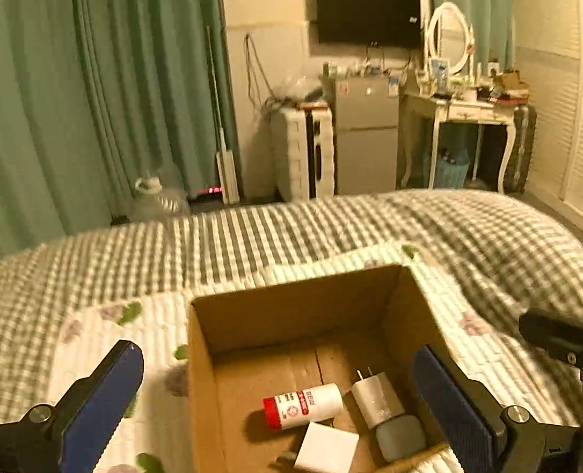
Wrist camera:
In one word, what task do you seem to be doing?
Sorting
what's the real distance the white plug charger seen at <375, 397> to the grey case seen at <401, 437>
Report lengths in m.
~0.05 metres
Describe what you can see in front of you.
An open cardboard box holding a few small items, including a red and white cylinder and some pale objects, sits on a bed with a floral cover and checked fabric, between two dark gripper fingers. Behind it is a room with green curtains, a suitcase, a small fridge, a wall-mounted screen and a white dressing table with a mirror.
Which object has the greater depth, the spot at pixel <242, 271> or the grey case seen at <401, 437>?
The spot at pixel <242, 271>
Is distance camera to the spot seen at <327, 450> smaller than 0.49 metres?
Yes
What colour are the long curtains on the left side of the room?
Green
